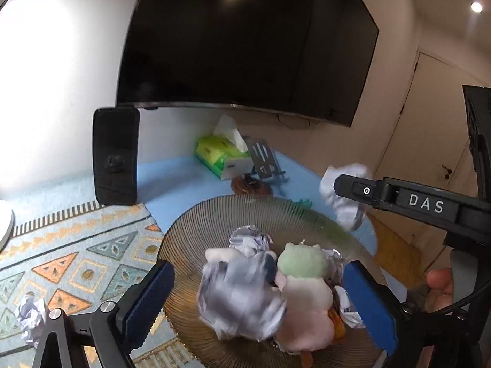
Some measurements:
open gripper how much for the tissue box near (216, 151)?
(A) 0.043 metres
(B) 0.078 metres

(B) 0.078 metres

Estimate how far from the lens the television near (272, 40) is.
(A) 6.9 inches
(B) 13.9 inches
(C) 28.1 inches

(B) 13.9 inches

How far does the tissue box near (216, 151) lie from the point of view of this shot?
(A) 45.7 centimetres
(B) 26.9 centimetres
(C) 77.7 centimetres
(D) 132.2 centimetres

(A) 45.7 centimetres

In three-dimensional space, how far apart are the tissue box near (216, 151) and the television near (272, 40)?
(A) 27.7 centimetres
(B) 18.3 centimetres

(A) 27.7 centimetres

